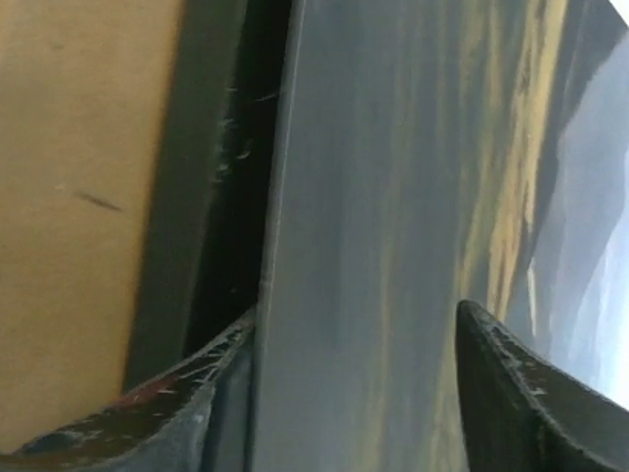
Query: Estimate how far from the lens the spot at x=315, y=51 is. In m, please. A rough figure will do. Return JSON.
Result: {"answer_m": 0.17}
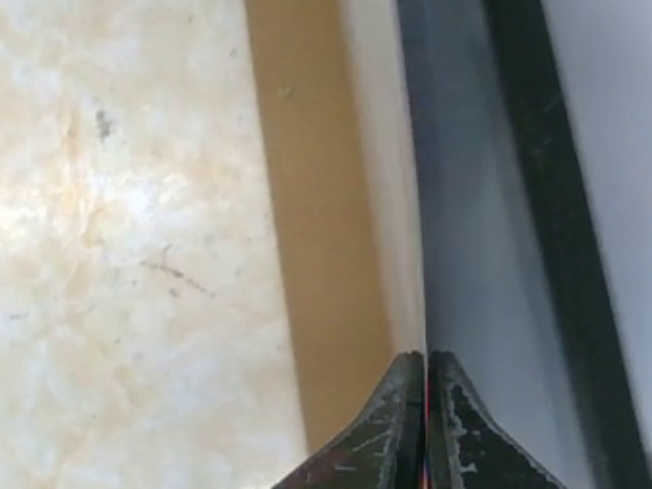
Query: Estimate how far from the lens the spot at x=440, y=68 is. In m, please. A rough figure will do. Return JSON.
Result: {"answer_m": 0.37}
